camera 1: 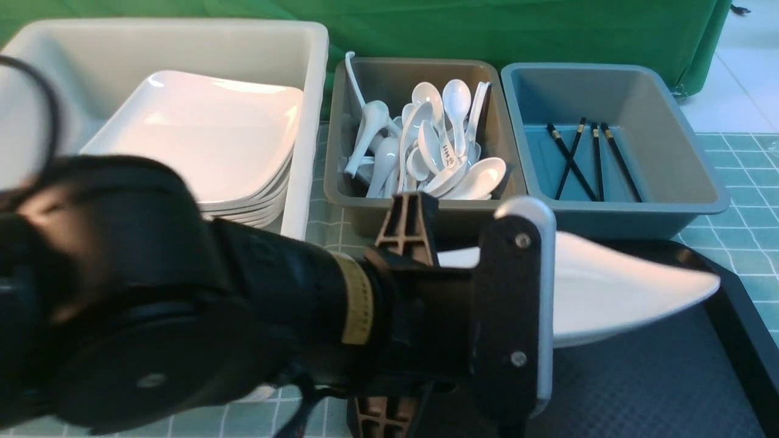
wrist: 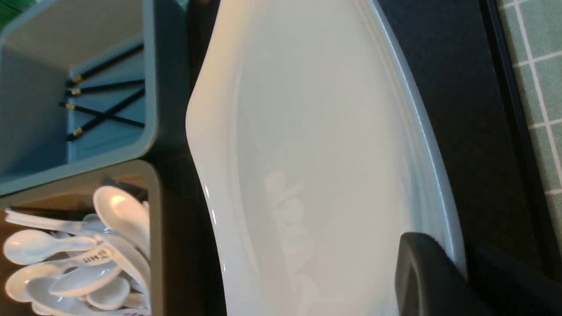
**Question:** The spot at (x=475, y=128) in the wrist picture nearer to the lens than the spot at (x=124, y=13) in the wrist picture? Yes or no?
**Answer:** Yes

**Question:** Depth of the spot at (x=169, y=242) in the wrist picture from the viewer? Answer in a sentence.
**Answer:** The distance between the camera and the spot at (x=169, y=242) in the wrist picture comes out to 349 mm.

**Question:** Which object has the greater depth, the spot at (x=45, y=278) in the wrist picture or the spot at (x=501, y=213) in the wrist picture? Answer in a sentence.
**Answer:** When the spot at (x=45, y=278) in the wrist picture and the spot at (x=501, y=213) in the wrist picture are compared by camera distance, the farther is the spot at (x=45, y=278) in the wrist picture.

